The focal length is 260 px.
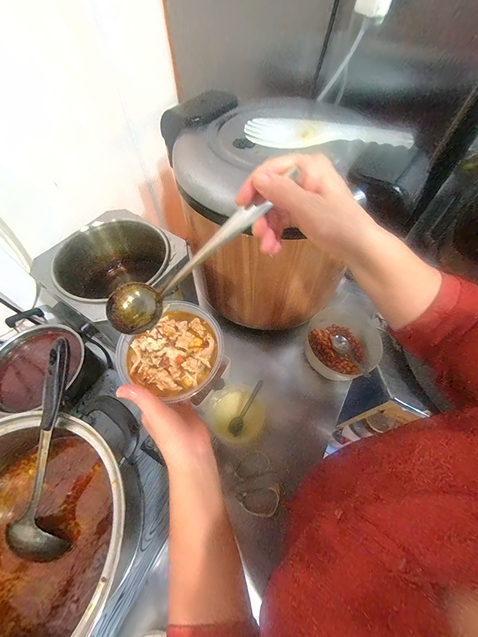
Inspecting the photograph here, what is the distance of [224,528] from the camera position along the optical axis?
0.280m

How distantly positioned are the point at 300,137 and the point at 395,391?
0.521 metres

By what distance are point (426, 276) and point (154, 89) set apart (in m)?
0.732

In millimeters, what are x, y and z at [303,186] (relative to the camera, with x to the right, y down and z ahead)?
(57, -117, 226)

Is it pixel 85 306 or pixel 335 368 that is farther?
pixel 335 368

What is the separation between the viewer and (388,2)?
1.289 ft

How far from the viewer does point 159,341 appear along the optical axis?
0.365 metres

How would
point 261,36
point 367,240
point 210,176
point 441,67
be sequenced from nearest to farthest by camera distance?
point 367,240 < point 210,176 < point 441,67 < point 261,36

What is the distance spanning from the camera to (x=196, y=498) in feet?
0.893

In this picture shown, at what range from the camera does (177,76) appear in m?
0.655

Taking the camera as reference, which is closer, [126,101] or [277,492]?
[277,492]

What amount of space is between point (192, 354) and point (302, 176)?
0.837 feet

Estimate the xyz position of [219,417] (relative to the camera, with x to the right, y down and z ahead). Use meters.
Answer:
(-0.039, 0.202, 0.522)

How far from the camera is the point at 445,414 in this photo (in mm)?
490

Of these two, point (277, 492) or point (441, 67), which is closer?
point (277, 492)

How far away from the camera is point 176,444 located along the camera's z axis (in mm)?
292

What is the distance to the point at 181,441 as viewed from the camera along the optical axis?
0.295 metres

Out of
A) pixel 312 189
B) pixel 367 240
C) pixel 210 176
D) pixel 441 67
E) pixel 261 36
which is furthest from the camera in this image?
pixel 261 36

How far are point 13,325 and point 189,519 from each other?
0.528 m

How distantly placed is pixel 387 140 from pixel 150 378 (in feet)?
1.593

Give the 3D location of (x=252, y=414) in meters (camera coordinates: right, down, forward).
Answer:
(0.028, 0.203, 0.540)

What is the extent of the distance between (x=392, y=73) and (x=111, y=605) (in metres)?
1.124

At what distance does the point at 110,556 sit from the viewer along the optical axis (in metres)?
0.285
